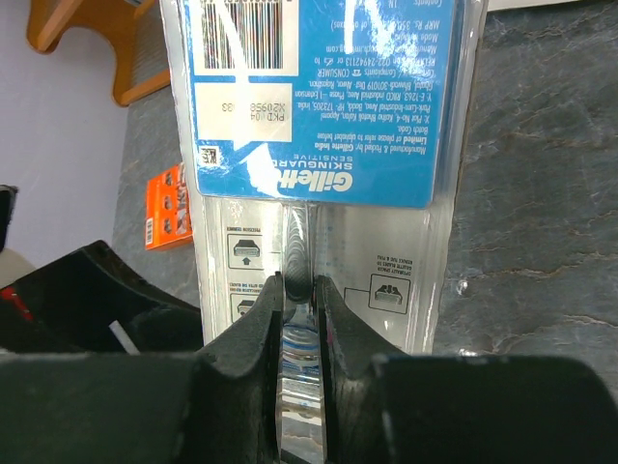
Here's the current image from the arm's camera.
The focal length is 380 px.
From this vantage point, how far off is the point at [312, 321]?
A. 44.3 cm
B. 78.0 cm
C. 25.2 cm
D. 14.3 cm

D.

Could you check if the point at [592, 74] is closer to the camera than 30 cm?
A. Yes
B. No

A.

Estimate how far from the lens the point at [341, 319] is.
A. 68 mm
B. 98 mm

B.

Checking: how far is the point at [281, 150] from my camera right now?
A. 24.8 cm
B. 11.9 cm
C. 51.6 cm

B.

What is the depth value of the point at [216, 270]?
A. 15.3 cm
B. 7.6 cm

A.

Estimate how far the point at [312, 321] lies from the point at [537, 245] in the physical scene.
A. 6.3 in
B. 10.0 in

A.

